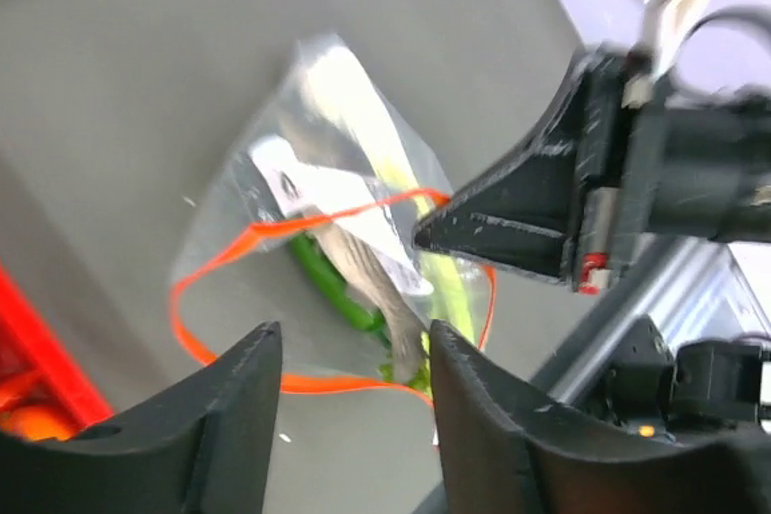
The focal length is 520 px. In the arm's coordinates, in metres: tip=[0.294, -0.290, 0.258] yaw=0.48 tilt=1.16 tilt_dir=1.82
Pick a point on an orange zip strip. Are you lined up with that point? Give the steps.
Orange zip strip: at (197, 349)
Spot straight below the gripper: (194, 366)
Offset right in the picture ≈ 0.000 m
Offset up in the picture ≈ 0.011 m
Picture right, in the arm's axes = (cos(yaw), sin(yaw)) = (cos(0.48), sin(0.48)) = (0.887, 0.462)
Picture up, in the arm's axes = (-sin(yaw), cos(yaw)) = (-0.462, 0.887)
Move = offset right · picture right + offset up · picture up = 0.000 · (0.887, 0.462) + 0.011 · (-0.462, 0.887) = (-0.005, 0.010) m
Target = tip + move = (0.294, -0.290) + (-0.005, 0.010) = (0.289, -0.280) m
Length of the move = √((-0.005)² + 0.010²) = 0.011 m
Lined up (within 0.02 m)? 0.011 < 0.02, so yes
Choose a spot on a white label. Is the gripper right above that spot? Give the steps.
White label: at (299, 186)
Spot straight below the gripper: (194, 366)
Offset right in the picture ≈ 0.026 m
Offset up in the picture ≈ 0.091 m
Picture right, in the arm's axes = (cos(yaw), sin(yaw)) = (cos(0.48), sin(0.48)) = (0.887, 0.462)
Picture up, in the arm's axes = (-sin(yaw), cos(yaw)) = (-0.462, 0.887)
Move = offset right · picture right + offset up · picture up = 0.026 · (0.887, 0.462) + 0.091 · (-0.462, 0.887) = (-0.019, 0.093) m
Target = tip + move = (0.294, -0.290) + (-0.019, 0.093) = (0.275, -0.197) m
Length of the move = √((-0.019)² + 0.093²) = 0.095 m
Lined up (within 0.02 m)? 0.095 ≥ 0.02, so no
